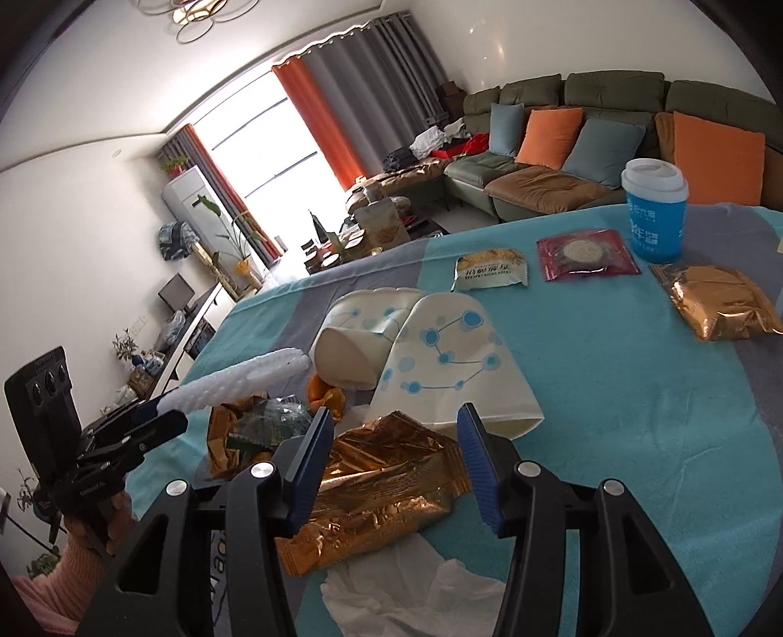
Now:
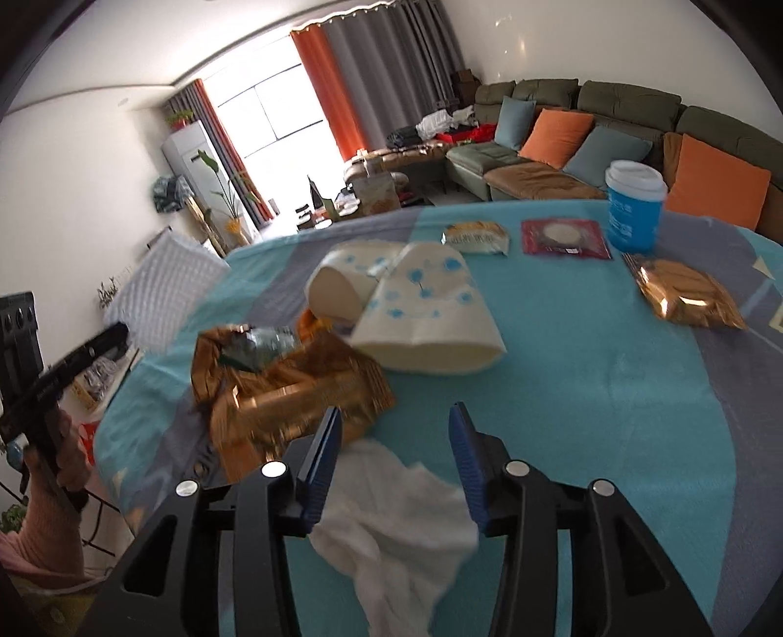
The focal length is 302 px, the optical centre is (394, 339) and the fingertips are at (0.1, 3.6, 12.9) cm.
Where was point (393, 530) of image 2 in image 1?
[427, 625]
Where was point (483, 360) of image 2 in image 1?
[519, 432]
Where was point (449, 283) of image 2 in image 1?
[471, 344]
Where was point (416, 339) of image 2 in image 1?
[439, 420]
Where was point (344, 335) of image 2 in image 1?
[361, 406]
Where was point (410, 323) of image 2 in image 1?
[431, 399]
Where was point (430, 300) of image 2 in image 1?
[451, 367]
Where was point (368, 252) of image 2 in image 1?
[375, 302]
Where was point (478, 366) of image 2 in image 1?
[513, 439]
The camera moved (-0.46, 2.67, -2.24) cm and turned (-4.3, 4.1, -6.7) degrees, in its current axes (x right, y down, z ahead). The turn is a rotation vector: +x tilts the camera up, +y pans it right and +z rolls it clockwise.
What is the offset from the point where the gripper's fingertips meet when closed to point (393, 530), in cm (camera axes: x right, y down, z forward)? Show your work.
Same point in image 1: (427, 625)
Lens distortion: too large to triangulate
Depth: about 11.3 cm
Right of the camera: about -0.1 cm
Down from the camera: about 8.4 cm
From the fingertips = (right, down, depth) - fingertips = (-0.1, 8.4, 11.3) - (0.1, 3.6, 12.9) = (-0.2, 4.8, -1.6) cm
Would the fingertips close on that exact spot? no
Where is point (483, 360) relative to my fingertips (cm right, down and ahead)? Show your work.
Same point in image 1: (519, 432)
Lens distortion: too large to triangulate
Depth: about 15.6 cm
Right of the camera: about 4.8 cm
Down from the camera: about 1.2 cm
From the fingertips = (right, down, depth) - fingertips = (4.8, 1.2, 15.6) - (0.1, 3.6, 12.9) = (4.7, -2.4, 2.7) cm
Would the fingertips close on that exact spot? no
